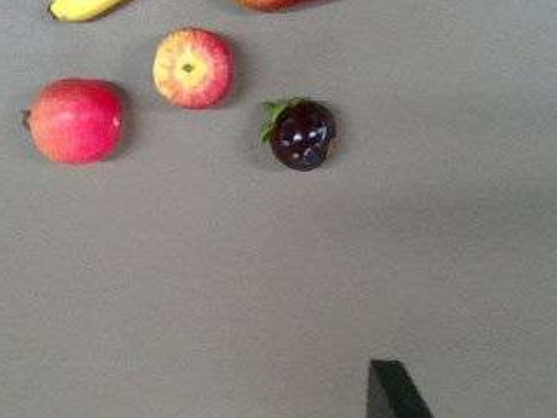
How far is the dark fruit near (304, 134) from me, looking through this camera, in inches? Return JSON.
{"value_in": 22.3}
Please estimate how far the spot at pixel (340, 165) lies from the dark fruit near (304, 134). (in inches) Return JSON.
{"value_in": 2.8}
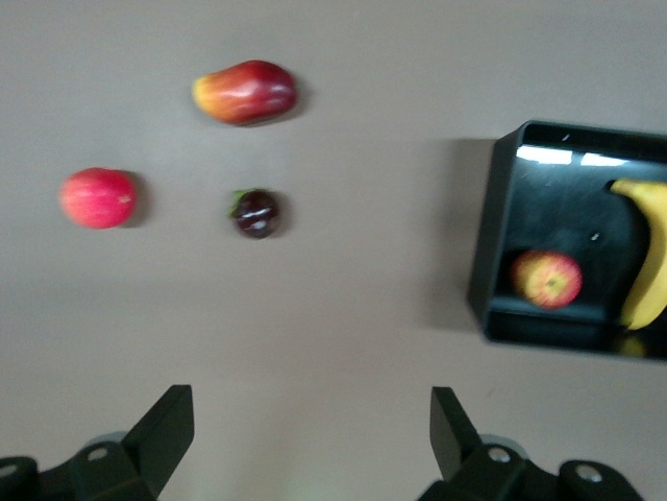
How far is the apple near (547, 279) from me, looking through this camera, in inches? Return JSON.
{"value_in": 18.4}
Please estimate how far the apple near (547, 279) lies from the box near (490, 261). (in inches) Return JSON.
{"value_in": 3.0}
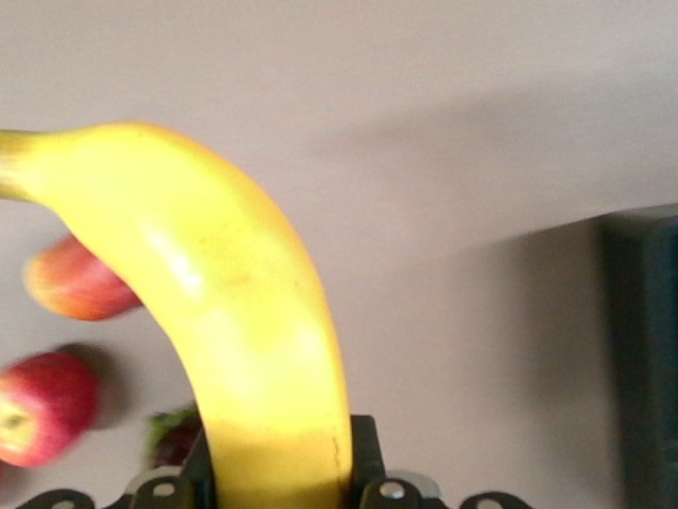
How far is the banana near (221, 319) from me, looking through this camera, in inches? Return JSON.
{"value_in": 5.0}
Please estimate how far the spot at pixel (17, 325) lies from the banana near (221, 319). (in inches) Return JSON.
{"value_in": 13.8}
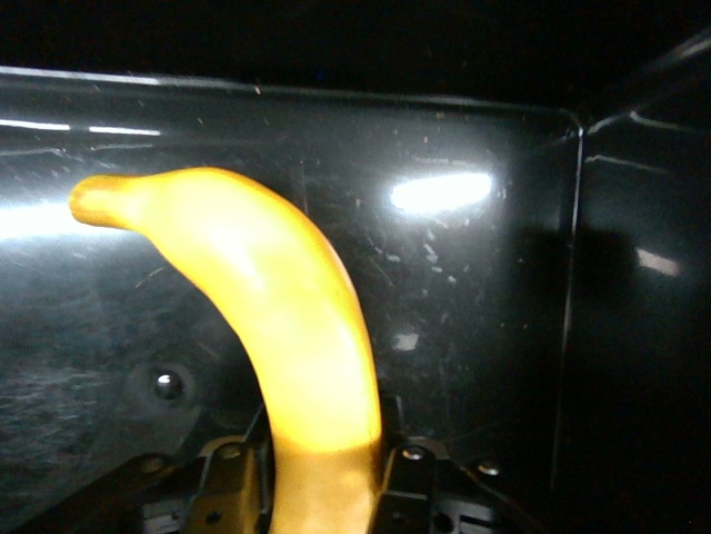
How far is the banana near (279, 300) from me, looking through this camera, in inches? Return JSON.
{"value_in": 4.6}
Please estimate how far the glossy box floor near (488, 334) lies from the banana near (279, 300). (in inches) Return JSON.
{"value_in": 3.4}
